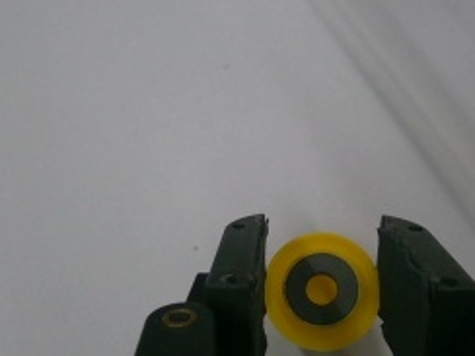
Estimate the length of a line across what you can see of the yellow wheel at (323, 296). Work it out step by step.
True span ≈ 2.4 cm
Opposite edges: (323, 232), (323, 349)
Span in pixels = 349 - 232 = 117 px
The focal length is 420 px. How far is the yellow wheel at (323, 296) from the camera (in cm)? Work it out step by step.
Depth = focal length * true span / span in pixels = 420 * 2.4 / 117 = 8.6 cm
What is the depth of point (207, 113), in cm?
15.7
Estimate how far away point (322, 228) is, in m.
0.136
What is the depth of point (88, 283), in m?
0.137
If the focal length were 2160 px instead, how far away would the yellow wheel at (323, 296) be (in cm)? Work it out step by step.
Depth = focal length * true span / span in pixels = 2160 * 2.4 / 117 = 44.3 cm
